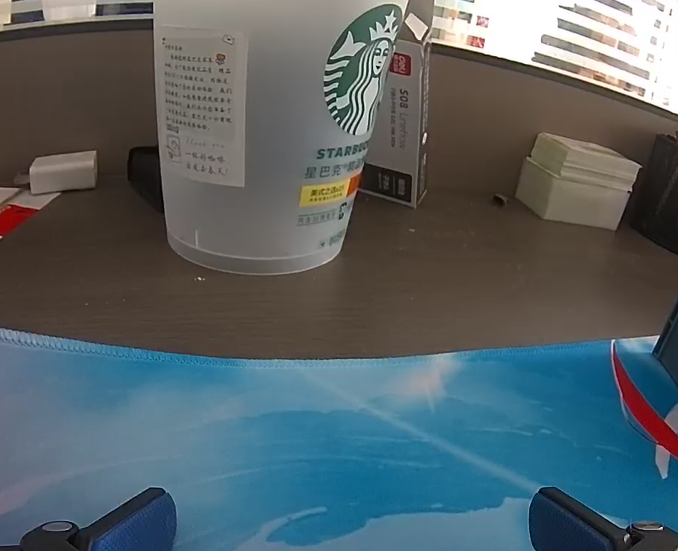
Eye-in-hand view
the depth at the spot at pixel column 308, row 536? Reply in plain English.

I'd say 15.1cm.

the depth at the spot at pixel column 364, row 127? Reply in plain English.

I'd say 28.6cm.

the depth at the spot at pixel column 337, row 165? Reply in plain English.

I'd say 28.5cm.

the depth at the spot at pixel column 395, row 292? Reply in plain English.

I'd say 30.2cm.

